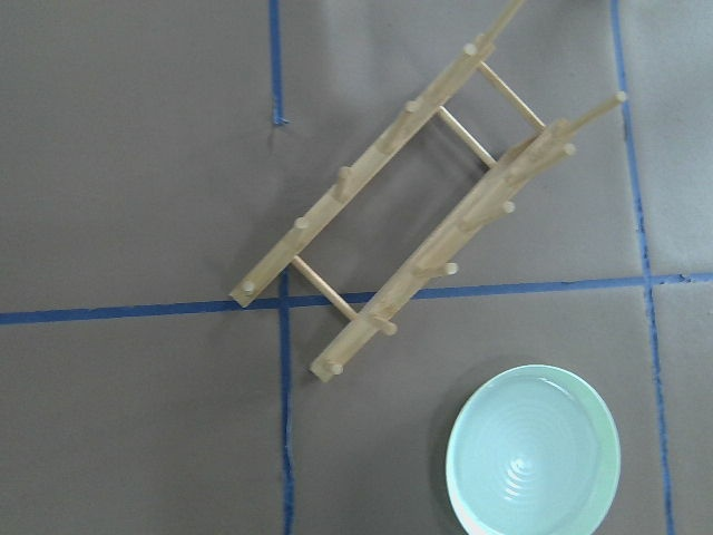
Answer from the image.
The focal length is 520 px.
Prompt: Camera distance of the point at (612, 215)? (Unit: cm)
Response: 56.2 centimeters.

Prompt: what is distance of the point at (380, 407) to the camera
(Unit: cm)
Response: 49.2 centimeters.

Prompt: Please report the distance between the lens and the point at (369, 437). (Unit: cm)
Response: 48.7 centimeters.

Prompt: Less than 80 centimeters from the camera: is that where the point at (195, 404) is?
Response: Yes.

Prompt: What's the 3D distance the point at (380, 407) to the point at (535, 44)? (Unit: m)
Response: 0.419 meters.

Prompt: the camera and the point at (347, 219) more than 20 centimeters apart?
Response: Yes.

